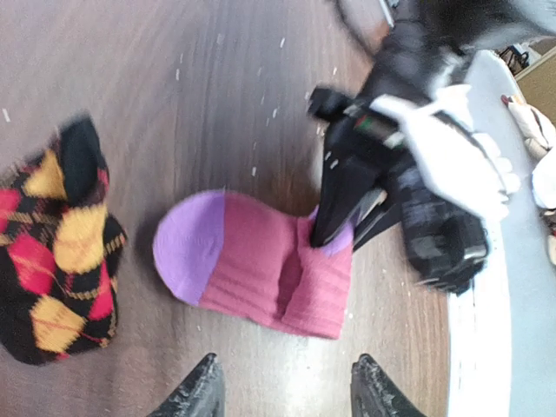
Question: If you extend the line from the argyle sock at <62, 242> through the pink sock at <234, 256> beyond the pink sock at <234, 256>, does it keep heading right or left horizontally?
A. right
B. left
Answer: A.

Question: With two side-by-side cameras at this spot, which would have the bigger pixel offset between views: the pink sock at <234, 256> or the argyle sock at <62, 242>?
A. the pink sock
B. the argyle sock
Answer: B.

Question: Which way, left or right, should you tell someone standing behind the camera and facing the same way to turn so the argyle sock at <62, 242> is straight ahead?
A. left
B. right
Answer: A.

